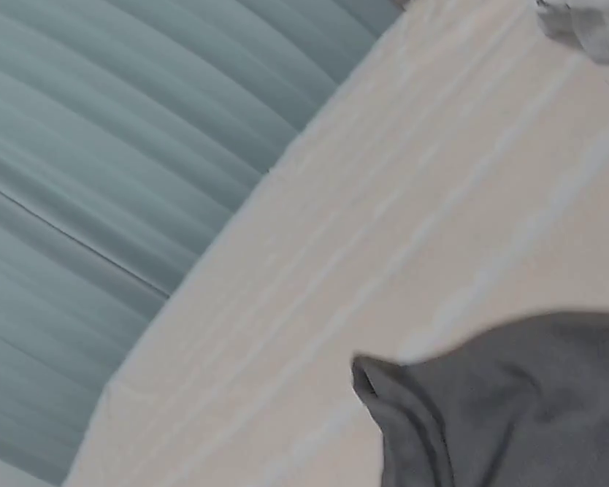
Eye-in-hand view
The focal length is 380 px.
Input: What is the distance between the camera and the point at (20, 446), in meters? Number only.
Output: 1.56
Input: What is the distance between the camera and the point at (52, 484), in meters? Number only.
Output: 1.68
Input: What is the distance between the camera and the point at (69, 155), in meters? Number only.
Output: 1.22
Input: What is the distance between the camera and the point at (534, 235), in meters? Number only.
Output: 0.18
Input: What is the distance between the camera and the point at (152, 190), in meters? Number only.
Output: 1.31
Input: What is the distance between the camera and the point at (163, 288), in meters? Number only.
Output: 1.42
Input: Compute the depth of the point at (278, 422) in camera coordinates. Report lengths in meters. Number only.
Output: 0.24
